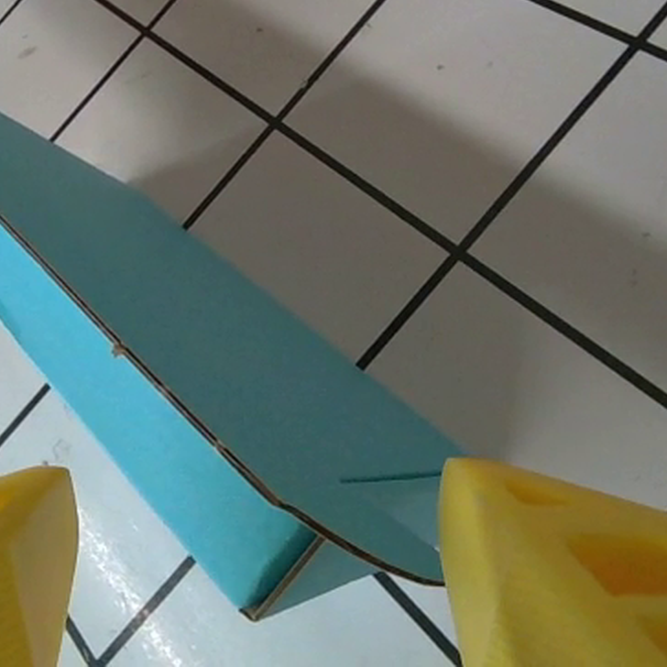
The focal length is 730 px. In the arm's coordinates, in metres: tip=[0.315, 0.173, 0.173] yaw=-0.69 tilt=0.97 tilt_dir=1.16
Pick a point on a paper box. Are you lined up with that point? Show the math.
Paper box: pixel (288, 470)
Going straight down, the gripper lands at: (297, 513)
Offset right in the image ≈ -0.002 m
Offset up in the image ≈ 0.007 m
Image right, in the arm's axes = (cos(yaw), sin(yaw)) = (cos(-0.69), sin(-0.69)) = (0.771, -0.637)
Image up, in the arm's axes = (-sin(yaw), cos(yaw)) = (0.637, 0.771)
Move = offset right × image right + offset up × image up = -0.002 × (0.771, -0.637) + 0.007 × (0.637, 0.771) = (0.003, 0.007) m
New position = tip + move = (0.315, 0.173) + (0.003, 0.007) = (0.318, 0.180) m
Length of the move = √(0.003² + 0.007²) = 0.008 m
Lined up (within 0.02 m)? 0.008 < 0.02, so yes
